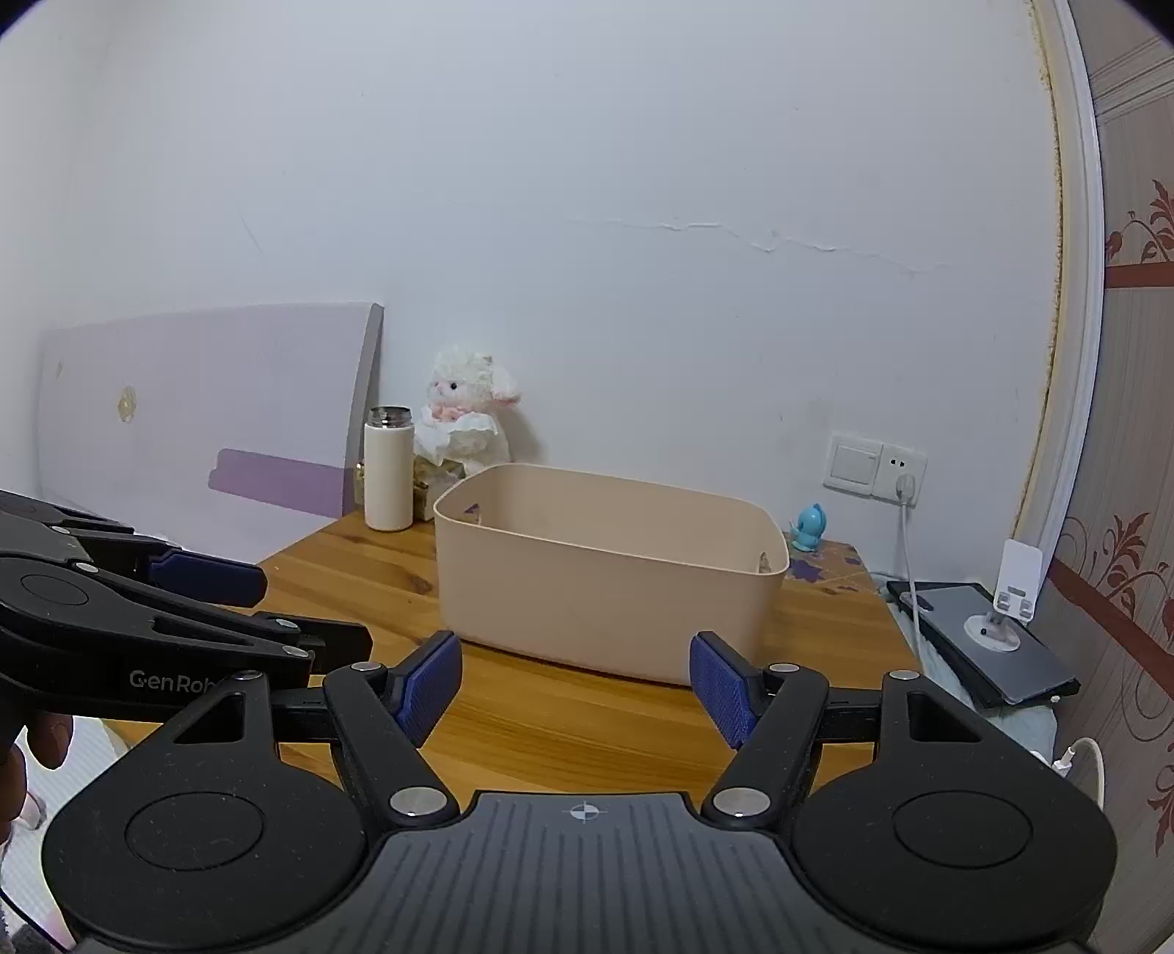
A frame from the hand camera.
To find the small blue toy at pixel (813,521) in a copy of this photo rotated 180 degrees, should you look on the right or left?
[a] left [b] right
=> a
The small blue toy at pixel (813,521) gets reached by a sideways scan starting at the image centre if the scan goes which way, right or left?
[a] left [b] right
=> b
